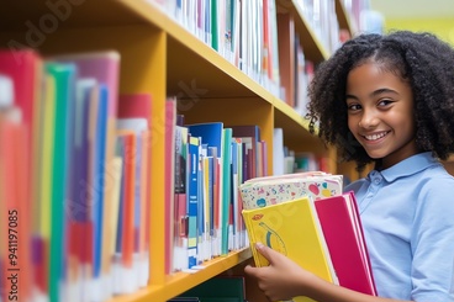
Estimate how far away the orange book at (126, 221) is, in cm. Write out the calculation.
Edges: (127, 130), (126, 293)
True span ≈ 19.8 cm
Span in the image = sqrt((127 - 126)^2 + (293 - 130)^2) = 163 px
Focal length ≈ 600 px
Depth = focal length * true span / span in the image = 600 * 19.8 / 163 = 72.9 cm
